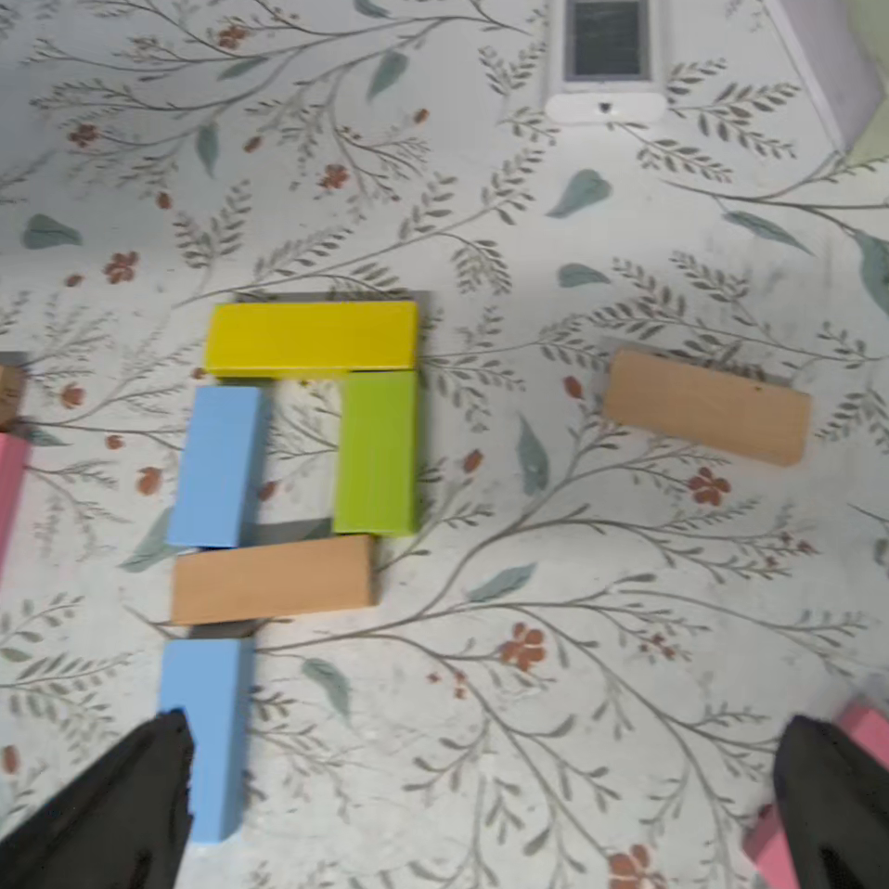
[request] Need depth of the loose tan block @ x=706, y=407 from the camera. No need to be exact.
[reply] 9 inches
[request] gripper aperture needed for the loose tan block @ x=706, y=407? No need to be exact.
[reply] 1 inch
[request] Can u tell how long the loose tan block @ x=706, y=407 is
No need to be exact.
[reply] 3 inches
